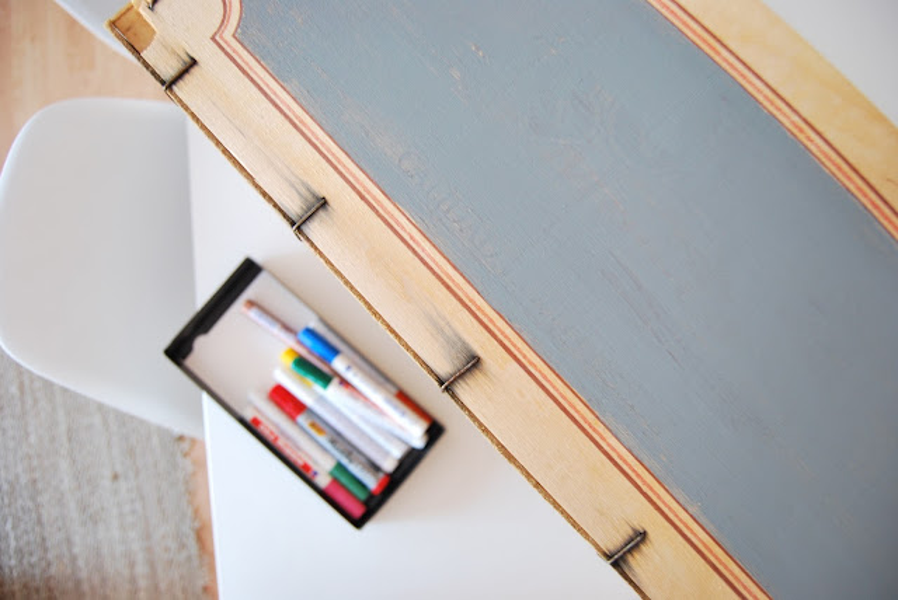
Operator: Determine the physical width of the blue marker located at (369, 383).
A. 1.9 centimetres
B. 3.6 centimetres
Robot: A
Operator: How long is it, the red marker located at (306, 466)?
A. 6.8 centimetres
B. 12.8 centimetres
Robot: B
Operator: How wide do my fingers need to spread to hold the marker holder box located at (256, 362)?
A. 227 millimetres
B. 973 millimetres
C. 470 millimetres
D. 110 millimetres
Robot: D
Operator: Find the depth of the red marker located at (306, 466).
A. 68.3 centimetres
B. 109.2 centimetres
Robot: A
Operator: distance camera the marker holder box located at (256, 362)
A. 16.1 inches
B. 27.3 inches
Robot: B
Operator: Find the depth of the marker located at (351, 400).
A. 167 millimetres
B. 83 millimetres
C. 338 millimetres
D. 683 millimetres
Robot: D
